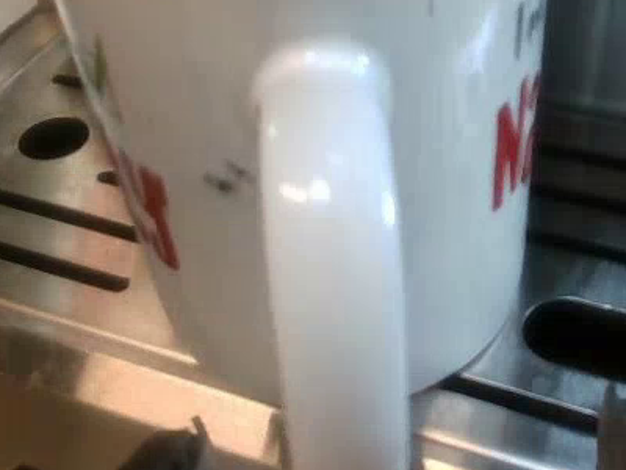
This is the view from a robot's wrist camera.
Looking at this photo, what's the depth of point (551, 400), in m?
Roughly 0.187 m

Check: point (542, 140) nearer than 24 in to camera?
Yes

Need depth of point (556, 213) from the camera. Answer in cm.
Roughly 22.8 cm

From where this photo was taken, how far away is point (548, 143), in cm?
Roughly 24.6 cm

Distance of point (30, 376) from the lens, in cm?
Roughly 20.3 cm

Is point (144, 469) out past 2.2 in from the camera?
Yes

